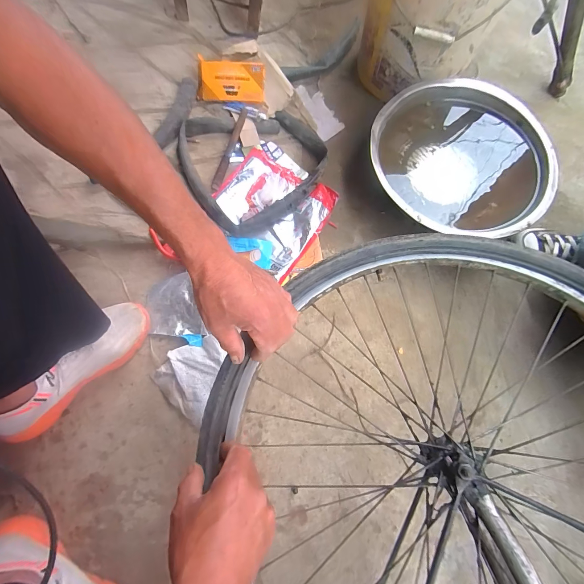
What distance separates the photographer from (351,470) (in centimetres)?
51.7

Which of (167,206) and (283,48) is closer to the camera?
(167,206)

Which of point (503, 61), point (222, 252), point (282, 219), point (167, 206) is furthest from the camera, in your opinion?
point (503, 61)

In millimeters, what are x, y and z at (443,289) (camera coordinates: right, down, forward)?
(312, -4, 635)

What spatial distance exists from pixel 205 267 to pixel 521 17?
1.37m

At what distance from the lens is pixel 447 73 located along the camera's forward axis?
27.74 inches

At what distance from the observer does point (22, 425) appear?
1.537 feet

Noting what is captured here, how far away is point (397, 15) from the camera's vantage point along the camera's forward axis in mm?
621

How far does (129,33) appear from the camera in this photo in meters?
0.72

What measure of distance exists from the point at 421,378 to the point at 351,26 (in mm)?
927

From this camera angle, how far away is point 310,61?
0.83 metres

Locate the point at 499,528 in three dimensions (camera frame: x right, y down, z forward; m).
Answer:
(0.184, 0.210, 0.273)

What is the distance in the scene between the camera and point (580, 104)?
0.92 m

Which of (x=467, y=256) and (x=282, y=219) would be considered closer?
(x=467, y=256)

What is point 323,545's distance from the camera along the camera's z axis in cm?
47.8

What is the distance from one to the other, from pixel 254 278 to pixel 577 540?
72.7 centimetres

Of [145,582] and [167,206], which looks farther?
[145,582]

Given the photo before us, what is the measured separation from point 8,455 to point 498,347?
34.50 inches

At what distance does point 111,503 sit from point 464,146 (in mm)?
997

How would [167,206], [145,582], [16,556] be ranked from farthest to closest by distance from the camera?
[145,582] > [16,556] > [167,206]

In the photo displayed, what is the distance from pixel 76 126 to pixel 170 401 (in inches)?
17.03

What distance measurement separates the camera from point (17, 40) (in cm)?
21.2

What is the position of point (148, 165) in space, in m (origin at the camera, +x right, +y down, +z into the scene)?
(-0.127, -0.112, 0.272)
